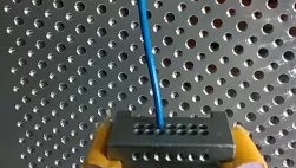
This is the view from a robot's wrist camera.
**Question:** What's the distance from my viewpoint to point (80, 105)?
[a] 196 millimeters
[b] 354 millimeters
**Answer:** [b] 354 millimeters

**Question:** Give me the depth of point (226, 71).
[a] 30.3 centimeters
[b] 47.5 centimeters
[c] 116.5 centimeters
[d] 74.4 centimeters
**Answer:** [a] 30.3 centimeters

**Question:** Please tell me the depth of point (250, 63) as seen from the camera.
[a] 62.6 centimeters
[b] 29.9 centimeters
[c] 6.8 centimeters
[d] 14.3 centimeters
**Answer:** [b] 29.9 centimeters

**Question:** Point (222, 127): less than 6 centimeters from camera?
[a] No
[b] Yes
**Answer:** [a] No

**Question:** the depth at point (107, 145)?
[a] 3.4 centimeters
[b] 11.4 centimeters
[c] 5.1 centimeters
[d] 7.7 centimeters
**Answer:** [b] 11.4 centimeters

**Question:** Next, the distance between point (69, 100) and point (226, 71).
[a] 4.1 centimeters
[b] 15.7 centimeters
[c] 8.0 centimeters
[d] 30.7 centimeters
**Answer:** [b] 15.7 centimeters

